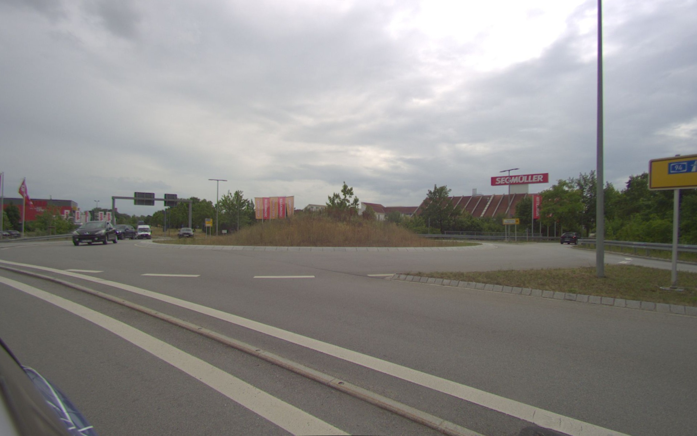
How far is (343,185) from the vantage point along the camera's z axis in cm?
6158

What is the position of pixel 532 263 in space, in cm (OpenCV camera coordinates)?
(730, 176, 1394)

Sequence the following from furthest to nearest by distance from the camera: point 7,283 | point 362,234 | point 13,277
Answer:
1. point 362,234
2. point 13,277
3. point 7,283

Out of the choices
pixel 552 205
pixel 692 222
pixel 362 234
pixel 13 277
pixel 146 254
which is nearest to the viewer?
pixel 13 277

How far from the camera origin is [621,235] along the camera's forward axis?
100 feet

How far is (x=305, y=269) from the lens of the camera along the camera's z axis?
10.9 meters

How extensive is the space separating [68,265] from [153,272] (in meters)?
3.91

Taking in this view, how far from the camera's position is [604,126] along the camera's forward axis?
29.8 feet

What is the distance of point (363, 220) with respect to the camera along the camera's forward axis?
26903 mm

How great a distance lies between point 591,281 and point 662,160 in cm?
295

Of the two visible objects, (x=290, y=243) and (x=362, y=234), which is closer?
(x=290, y=243)

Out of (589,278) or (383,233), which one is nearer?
(589,278)

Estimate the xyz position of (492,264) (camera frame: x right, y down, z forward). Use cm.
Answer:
(547, 168, 1324)

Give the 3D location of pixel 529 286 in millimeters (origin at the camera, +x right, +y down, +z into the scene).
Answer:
(3819, 1386, 7434)

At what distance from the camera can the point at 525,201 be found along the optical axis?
76835 millimetres

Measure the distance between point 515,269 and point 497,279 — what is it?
3.73 meters

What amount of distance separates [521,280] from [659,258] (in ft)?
58.3

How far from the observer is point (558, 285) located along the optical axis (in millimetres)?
7914

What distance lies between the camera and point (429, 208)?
202 feet

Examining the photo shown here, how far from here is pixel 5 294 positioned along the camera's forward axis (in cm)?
704

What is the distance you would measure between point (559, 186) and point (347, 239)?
5340 cm

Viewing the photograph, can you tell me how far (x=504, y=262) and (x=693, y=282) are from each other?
226 inches

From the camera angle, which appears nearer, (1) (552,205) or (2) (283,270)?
(2) (283,270)
